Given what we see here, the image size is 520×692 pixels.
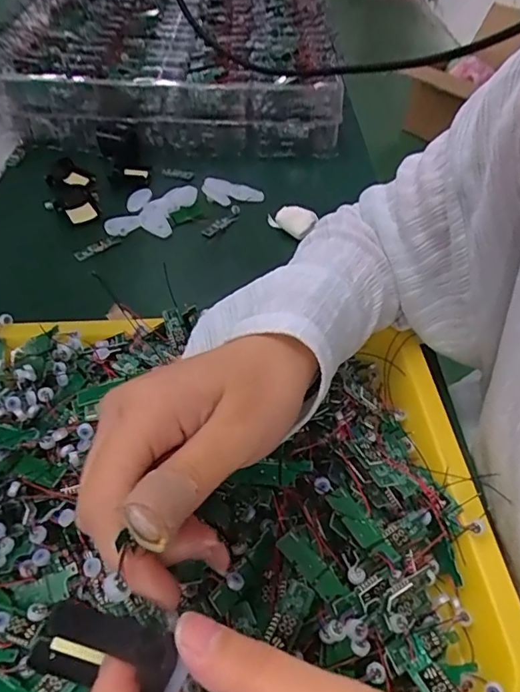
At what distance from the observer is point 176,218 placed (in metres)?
0.512

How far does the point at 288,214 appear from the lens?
1.628ft

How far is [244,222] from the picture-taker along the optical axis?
0.516 m

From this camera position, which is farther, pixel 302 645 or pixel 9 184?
pixel 9 184

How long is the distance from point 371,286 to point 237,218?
24.3cm

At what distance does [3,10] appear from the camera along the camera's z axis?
0.634 m

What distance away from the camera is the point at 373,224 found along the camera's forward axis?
0.333m

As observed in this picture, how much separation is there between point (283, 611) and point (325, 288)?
15.5 cm

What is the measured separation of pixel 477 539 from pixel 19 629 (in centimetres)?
22.0

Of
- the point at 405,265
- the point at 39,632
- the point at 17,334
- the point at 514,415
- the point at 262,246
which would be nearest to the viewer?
the point at 39,632

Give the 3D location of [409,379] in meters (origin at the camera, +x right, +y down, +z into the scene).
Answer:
(0.097, 0.023, 0.339)

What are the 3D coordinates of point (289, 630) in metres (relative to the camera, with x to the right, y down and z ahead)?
(0.013, 0.124, 0.220)

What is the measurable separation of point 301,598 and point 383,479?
7.0cm

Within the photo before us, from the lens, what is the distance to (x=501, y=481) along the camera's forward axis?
10.38 inches

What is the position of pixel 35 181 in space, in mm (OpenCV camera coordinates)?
(-228, -166, 540)

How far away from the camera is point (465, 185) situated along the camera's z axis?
10.68 inches

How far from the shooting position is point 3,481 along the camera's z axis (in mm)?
272

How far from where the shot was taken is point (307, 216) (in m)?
0.497

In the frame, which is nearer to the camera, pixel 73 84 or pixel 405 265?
pixel 405 265

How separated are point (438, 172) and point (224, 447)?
0.208 m

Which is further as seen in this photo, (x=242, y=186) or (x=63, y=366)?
(x=242, y=186)

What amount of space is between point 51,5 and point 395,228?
768 mm

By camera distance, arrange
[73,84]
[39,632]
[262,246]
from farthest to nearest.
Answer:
1. [73,84]
2. [262,246]
3. [39,632]
